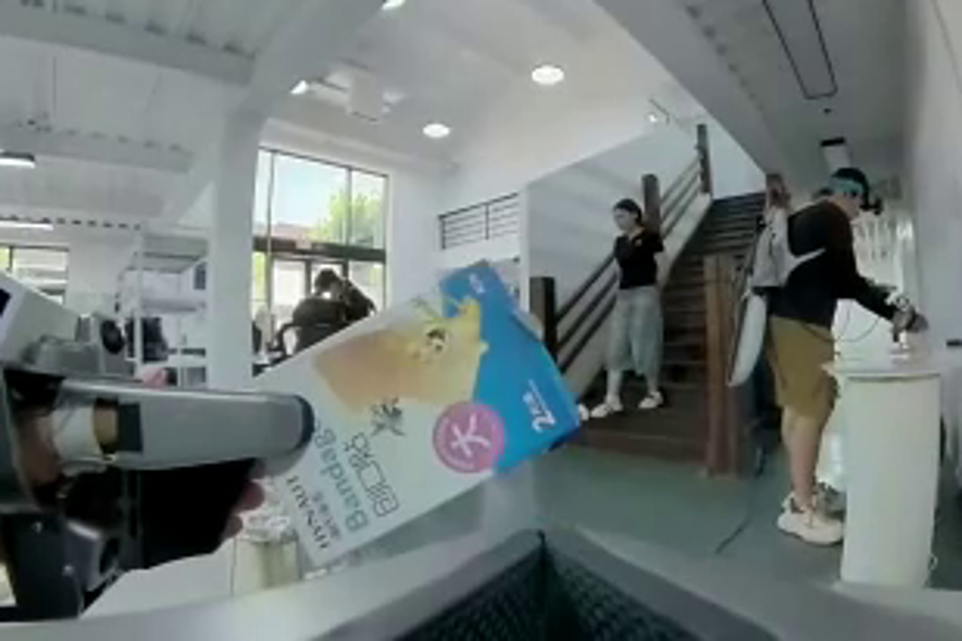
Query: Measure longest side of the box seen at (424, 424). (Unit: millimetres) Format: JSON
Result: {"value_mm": 133}
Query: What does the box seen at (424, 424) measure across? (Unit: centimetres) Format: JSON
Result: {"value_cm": 9}
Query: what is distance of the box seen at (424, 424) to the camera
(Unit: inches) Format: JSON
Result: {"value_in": 8}
